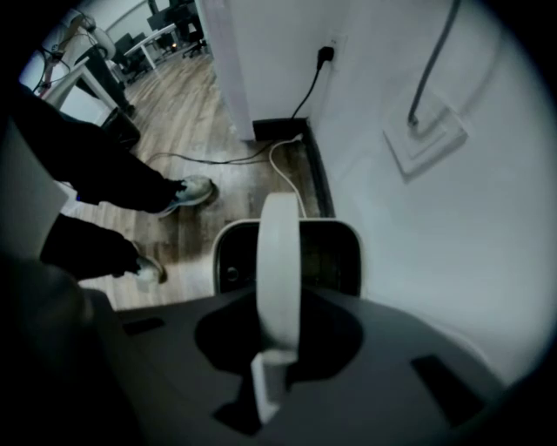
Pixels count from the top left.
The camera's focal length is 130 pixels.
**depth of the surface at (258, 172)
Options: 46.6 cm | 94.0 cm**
46.6 cm

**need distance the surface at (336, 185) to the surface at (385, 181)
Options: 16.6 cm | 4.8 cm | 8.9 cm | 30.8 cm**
16.6 cm

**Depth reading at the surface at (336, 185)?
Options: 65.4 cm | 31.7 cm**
31.7 cm

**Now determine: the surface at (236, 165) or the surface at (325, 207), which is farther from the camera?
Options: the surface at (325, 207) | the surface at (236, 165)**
the surface at (236, 165)

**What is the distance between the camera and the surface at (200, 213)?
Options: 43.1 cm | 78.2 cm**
43.1 cm

